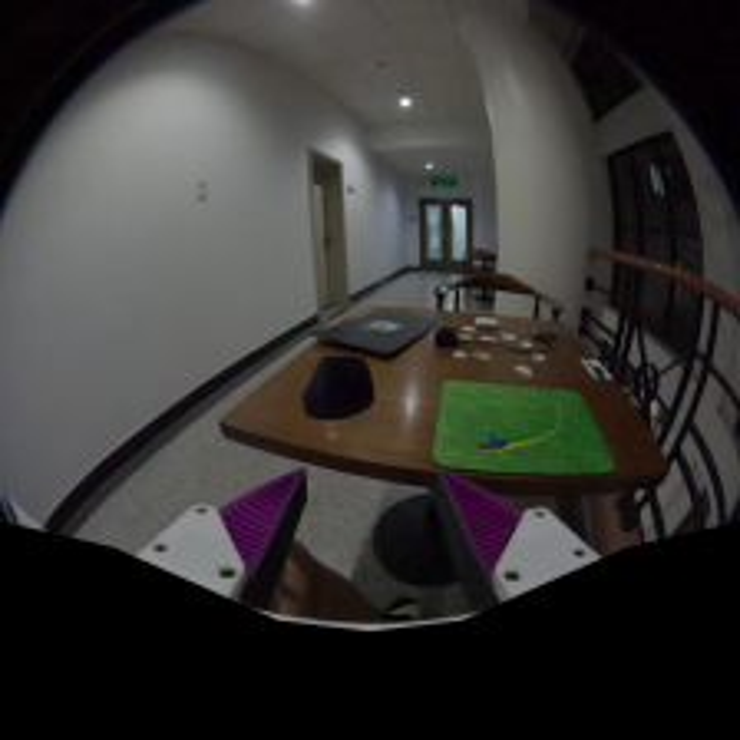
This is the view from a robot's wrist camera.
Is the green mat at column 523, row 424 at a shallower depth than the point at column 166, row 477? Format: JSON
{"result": true}

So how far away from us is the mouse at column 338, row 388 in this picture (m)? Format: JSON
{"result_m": 0.41}

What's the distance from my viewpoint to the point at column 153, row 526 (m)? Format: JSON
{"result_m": 0.86}

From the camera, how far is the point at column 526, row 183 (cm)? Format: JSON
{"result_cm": 126}

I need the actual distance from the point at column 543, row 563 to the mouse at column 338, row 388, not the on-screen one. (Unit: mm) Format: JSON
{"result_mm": 366}

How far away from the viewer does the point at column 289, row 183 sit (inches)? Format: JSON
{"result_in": 90}

